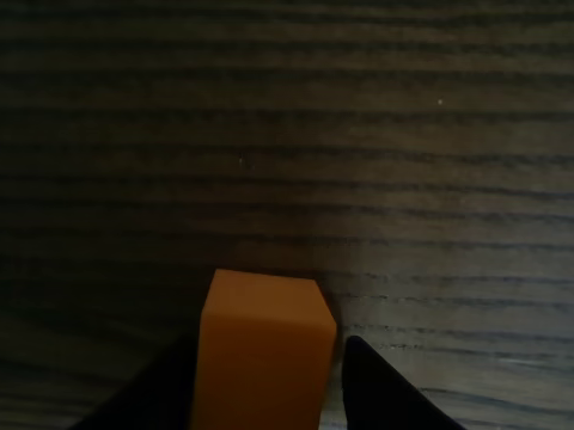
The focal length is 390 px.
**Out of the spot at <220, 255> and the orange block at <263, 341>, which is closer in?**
The orange block at <263, 341>

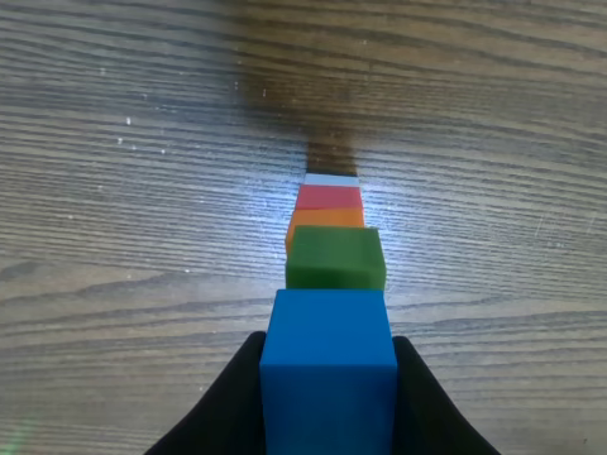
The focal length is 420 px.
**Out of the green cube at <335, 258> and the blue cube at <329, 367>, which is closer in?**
The blue cube

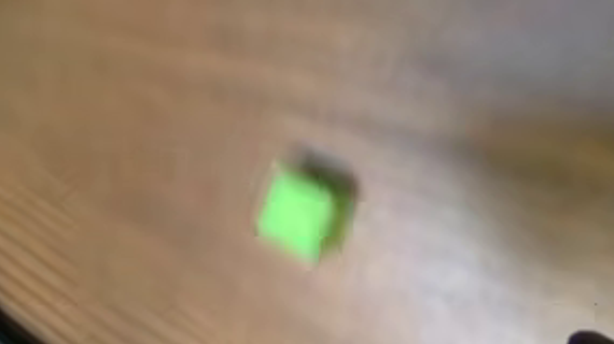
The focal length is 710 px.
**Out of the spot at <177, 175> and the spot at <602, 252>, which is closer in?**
The spot at <602, 252>

